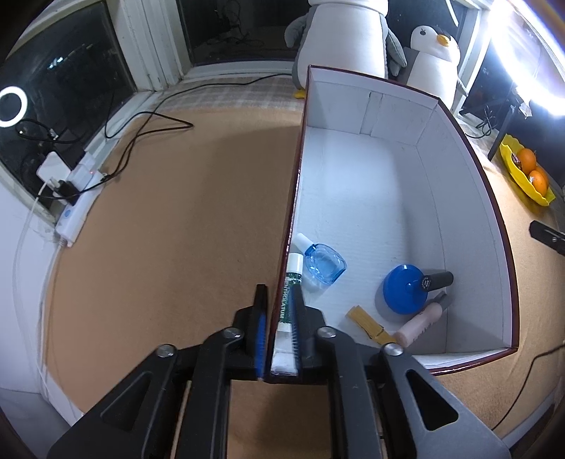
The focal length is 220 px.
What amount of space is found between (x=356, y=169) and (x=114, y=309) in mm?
342

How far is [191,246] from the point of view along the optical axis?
218mm

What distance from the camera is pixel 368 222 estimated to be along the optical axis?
22.4 centimetres

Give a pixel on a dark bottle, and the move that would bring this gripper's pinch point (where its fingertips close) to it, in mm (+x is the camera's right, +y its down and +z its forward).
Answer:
(436, 281), offset (154, 11, 37)

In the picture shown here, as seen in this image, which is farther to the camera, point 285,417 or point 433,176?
point 433,176

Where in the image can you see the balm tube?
(290,297)

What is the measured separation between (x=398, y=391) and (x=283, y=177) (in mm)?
241

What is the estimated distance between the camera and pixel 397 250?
209 millimetres

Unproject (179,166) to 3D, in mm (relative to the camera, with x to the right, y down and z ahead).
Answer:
(-139, -95, 271)

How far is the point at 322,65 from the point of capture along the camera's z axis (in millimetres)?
273

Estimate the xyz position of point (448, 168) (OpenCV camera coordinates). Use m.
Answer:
(0.207, -0.080, 0.196)

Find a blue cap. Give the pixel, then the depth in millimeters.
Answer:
[404,290], 177 millimeters

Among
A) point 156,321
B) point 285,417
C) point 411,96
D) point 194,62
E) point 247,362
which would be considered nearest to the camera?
point 247,362

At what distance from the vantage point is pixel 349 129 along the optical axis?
0.938 ft

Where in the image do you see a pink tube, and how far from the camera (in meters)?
(420, 323), 0.158 meters

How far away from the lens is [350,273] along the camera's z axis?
7.89 inches

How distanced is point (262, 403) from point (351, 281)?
0.143 m

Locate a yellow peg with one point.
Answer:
(369, 323)

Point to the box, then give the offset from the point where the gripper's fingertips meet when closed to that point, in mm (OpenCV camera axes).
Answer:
(371,184), offset (115, -97, 116)

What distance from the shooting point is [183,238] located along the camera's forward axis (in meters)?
0.223

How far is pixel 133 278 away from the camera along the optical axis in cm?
20.4

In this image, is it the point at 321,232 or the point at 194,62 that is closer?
the point at 321,232

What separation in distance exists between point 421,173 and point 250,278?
0.272 meters
